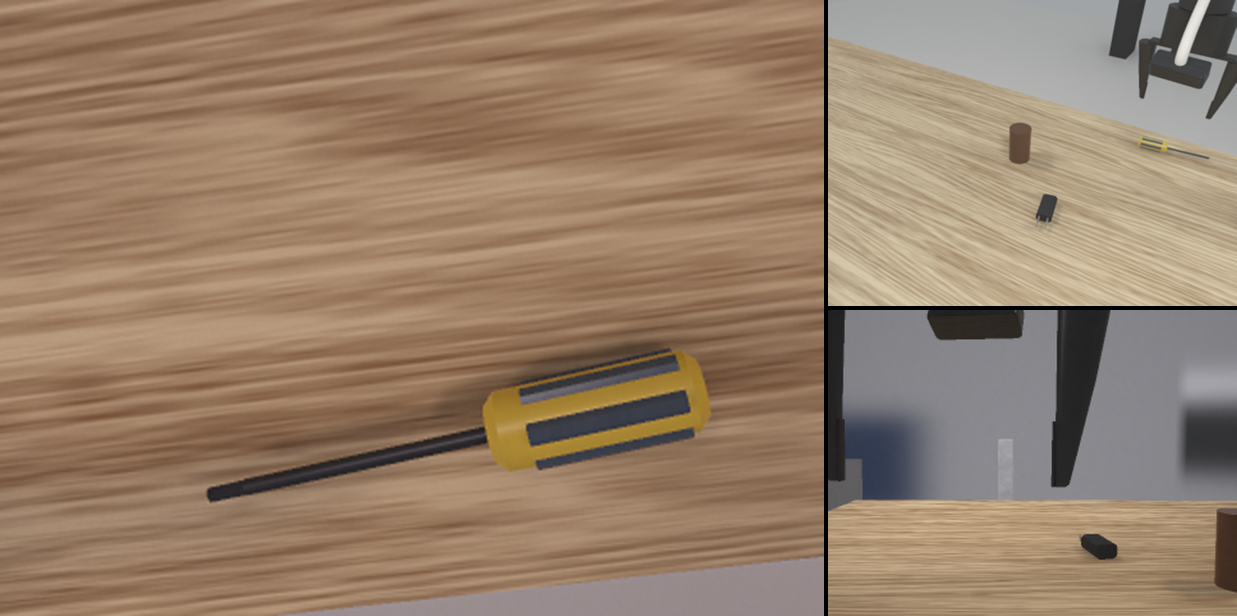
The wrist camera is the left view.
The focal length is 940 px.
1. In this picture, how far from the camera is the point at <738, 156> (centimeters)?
20.9
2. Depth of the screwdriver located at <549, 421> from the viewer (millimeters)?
222
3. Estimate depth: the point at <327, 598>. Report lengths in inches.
11.0
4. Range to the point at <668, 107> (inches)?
8.0
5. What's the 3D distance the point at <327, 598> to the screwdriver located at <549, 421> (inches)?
4.0
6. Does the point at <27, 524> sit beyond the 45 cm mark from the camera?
No
